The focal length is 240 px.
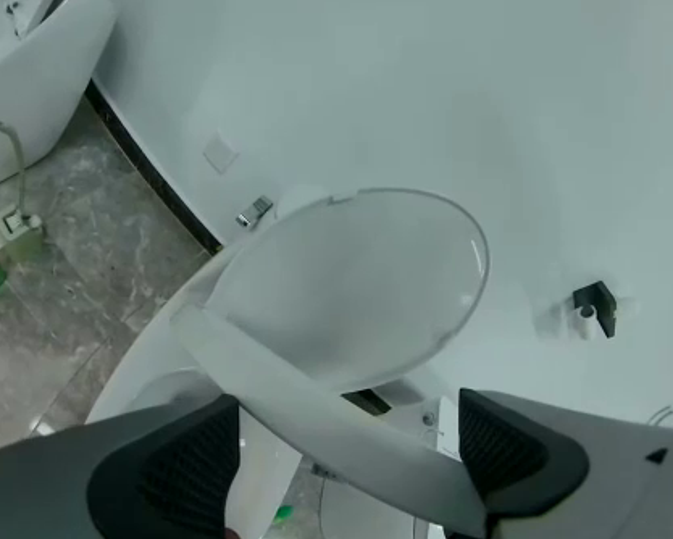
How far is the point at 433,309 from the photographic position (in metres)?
0.353

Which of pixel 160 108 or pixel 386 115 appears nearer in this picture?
pixel 386 115

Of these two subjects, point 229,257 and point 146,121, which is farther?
point 146,121

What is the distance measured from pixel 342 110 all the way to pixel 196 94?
1.407ft

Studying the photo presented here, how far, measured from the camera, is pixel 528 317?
2.062 feet

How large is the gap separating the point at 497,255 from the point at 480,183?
0.670 feet

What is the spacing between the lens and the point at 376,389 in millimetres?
1104

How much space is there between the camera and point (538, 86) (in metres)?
0.328

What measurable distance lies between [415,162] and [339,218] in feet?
1.053

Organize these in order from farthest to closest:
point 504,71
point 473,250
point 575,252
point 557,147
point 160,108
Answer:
point 160,108
point 575,252
point 557,147
point 504,71
point 473,250

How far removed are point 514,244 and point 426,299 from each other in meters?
0.381

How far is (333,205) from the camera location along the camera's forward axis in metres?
0.294

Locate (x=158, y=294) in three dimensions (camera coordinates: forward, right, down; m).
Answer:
(0.683, -0.564, 0.077)

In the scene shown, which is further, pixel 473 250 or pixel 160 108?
pixel 160 108

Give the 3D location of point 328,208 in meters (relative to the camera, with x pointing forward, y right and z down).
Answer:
(0.296, -0.010, -0.075)

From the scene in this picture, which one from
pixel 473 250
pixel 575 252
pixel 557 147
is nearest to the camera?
pixel 473 250

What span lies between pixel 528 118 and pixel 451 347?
73.8cm

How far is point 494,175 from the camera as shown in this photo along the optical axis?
0.461m

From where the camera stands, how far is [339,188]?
59.5cm

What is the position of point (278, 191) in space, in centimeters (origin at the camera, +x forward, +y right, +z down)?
(65.0, -16.1, -21.6)

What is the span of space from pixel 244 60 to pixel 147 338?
0.629 m

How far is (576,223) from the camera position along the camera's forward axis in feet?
1.441

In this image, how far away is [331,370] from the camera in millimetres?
444
